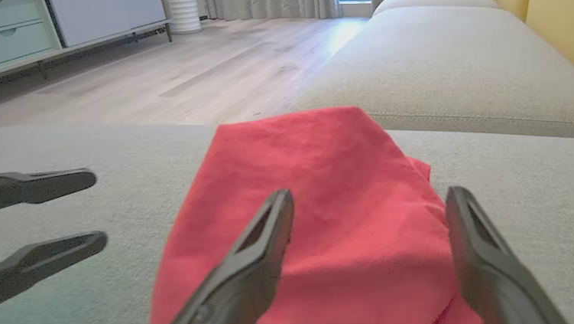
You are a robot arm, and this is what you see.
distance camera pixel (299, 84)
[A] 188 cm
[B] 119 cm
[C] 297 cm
A

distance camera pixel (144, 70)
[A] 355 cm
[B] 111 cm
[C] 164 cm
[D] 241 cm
D

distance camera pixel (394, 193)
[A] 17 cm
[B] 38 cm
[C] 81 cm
A

